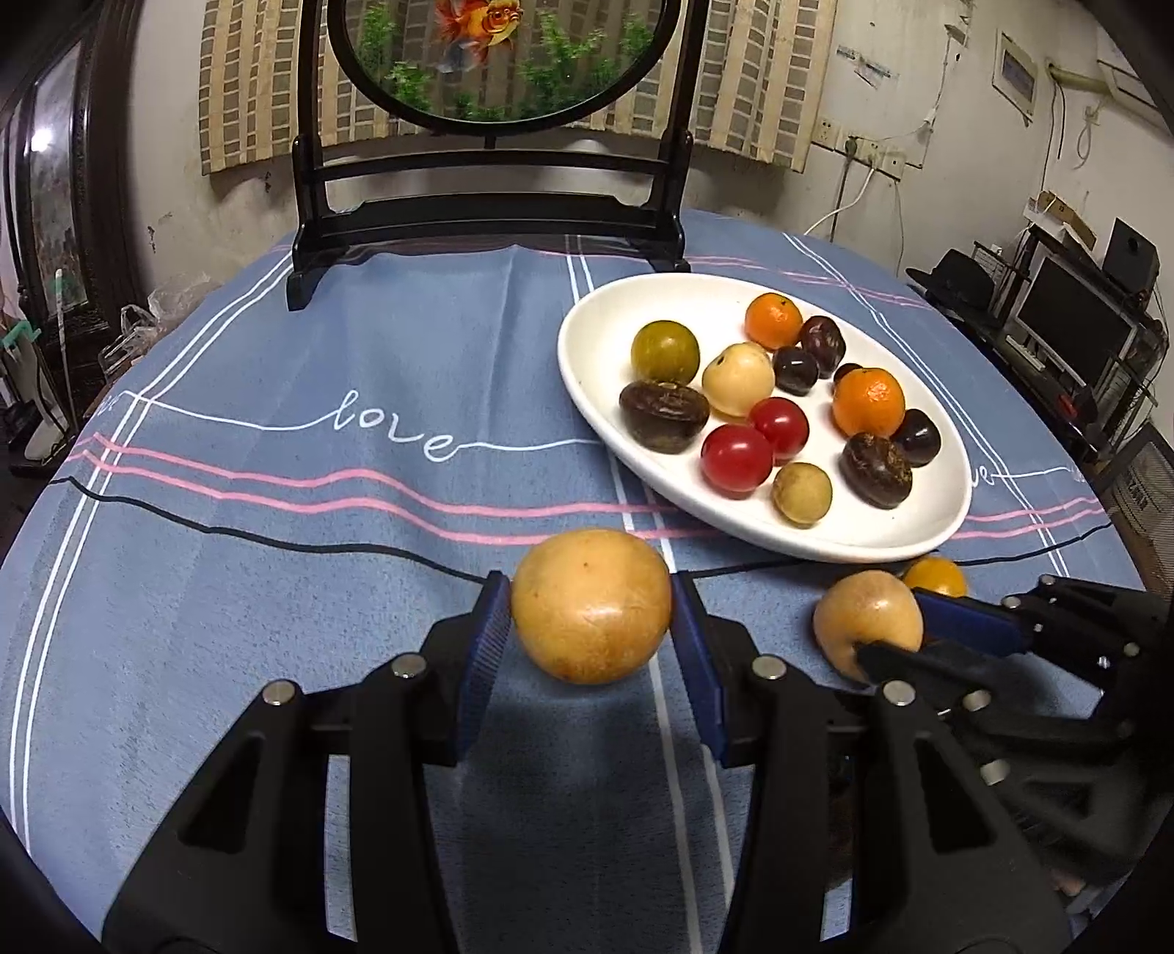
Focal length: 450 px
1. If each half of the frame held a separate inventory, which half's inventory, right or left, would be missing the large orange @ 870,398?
left
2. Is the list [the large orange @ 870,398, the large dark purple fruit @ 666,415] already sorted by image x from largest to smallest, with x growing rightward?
yes
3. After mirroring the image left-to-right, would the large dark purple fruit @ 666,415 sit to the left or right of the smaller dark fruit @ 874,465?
right
